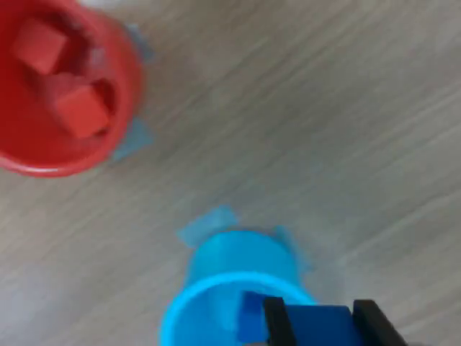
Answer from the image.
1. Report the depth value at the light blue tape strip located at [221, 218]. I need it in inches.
12.5 inches.
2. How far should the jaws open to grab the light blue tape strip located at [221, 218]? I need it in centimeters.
1.5 centimeters.
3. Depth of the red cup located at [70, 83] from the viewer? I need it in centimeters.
28.5 centimeters.
